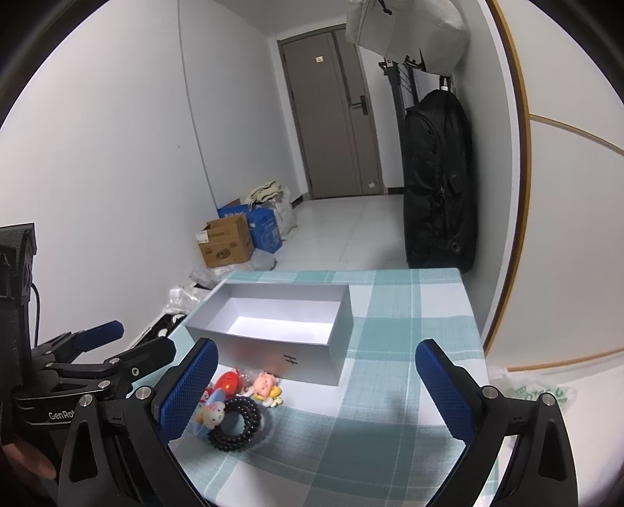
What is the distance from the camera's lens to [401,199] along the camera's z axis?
2.246 meters

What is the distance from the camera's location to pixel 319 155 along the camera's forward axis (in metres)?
2.435

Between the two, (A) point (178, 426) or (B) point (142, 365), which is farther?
(B) point (142, 365)

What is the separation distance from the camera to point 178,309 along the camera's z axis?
3.463 ft

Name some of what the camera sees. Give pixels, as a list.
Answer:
- black bead bracelet (236, 425)

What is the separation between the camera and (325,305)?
11.72 inches

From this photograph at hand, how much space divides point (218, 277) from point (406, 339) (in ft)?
3.672

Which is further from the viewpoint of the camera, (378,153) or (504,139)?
(378,153)

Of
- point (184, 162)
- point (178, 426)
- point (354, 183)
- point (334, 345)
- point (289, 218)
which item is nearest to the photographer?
point (178, 426)

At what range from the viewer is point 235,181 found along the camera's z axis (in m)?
1.581

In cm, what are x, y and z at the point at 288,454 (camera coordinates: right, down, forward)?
(-2.6, 16.1, 16.5)

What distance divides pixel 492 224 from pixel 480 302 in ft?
0.570

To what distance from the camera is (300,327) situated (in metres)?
0.314

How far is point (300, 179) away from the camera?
2.616 m

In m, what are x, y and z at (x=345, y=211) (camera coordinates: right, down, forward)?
(0.258, -0.544, 2.149)

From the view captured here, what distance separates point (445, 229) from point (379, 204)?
1834 millimetres

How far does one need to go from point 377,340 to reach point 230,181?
159.6cm

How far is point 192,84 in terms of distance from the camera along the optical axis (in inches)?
40.05
